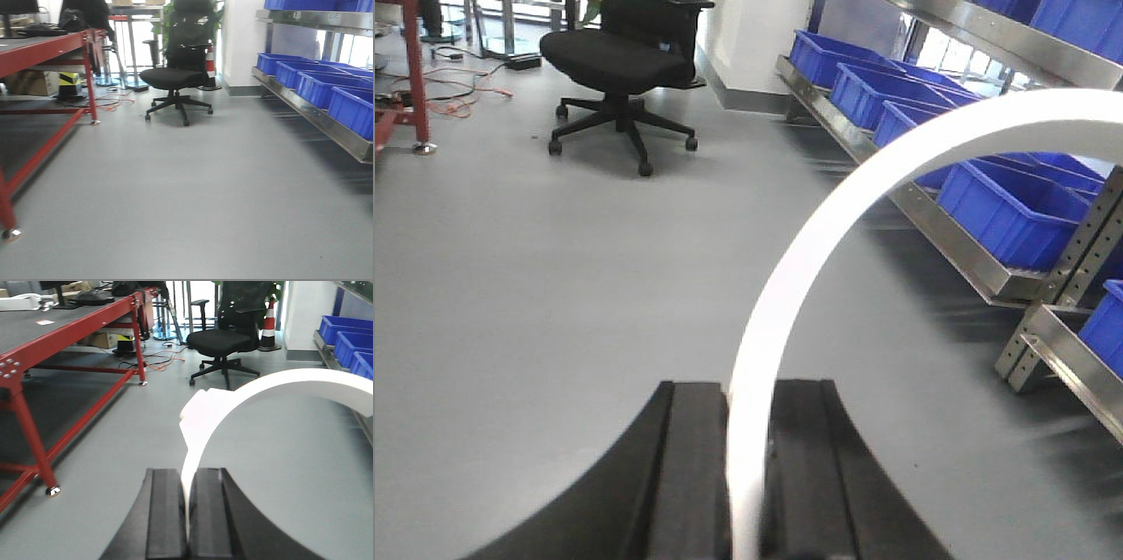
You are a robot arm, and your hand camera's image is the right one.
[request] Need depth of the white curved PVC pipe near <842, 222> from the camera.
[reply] 4.3 in.
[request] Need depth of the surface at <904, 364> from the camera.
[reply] 65.3 in.
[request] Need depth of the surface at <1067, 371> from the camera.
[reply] 54.1 in.
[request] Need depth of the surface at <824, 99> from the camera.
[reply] 98.5 in.
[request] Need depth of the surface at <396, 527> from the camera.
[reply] 40.9 in.
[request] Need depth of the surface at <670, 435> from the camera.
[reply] 3.7 in.
